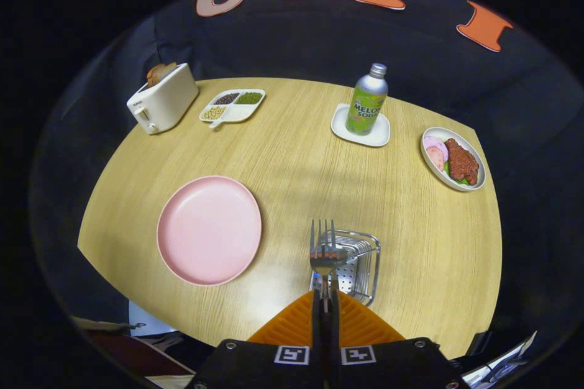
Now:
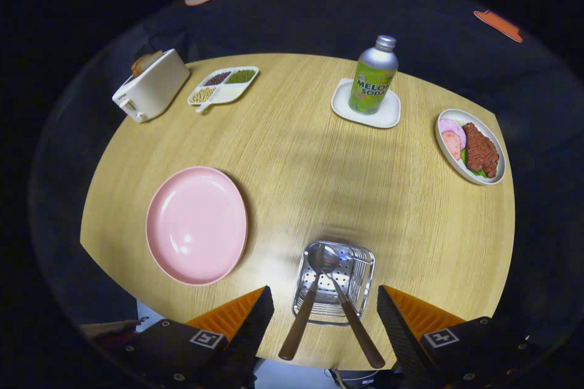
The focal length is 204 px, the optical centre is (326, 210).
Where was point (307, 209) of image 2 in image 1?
[313, 217]
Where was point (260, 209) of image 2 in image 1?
[271, 216]
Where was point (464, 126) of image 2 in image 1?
[446, 142]
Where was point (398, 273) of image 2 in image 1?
[398, 273]
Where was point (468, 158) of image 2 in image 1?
[451, 169]
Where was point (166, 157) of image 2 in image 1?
[178, 168]
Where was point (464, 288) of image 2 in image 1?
[461, 286]
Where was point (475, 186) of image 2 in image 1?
[459, 193]
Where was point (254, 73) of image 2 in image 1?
[261, 95]
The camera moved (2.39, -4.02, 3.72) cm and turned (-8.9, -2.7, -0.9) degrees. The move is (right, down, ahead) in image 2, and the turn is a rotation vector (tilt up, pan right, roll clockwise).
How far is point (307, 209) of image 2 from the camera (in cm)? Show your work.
Same point in image 1: (313, 217)
Lens distortion: small
Without the rotation = (313, 217) rotated by (8.9, 2.7, 0.9) degrees = (323, 185)
Disparity in y = 185 - 209 = -24 px
Pixels from centre = 185 - 210 = -25 px
Depth = (focal length * move down - pixels from centre * move ahead) / disparity = (204 * (-4.02) - (-25) * 3.72) / (-24) = (-820.08 - (-93)) / (-24) = -727.08 / (-24) = 30.3 cm
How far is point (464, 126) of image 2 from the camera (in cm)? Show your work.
Same point in image 1: (446, 142)
Lens distortion: too large to triangulate
Depth by eye: about 32.8 cm
